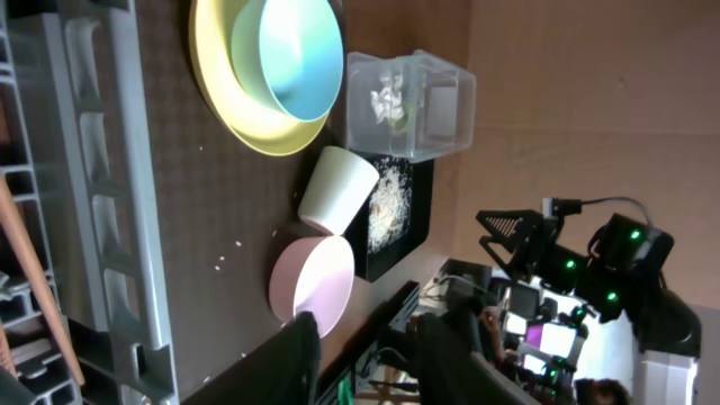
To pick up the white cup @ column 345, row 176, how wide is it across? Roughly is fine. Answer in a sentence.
I'd estimate 0.06m.
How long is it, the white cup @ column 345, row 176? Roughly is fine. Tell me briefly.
Best guess, 0.09m.
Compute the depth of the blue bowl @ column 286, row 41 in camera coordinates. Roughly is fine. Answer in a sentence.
The camera is 0.34m from the blue bowl @ column 286, row 41.
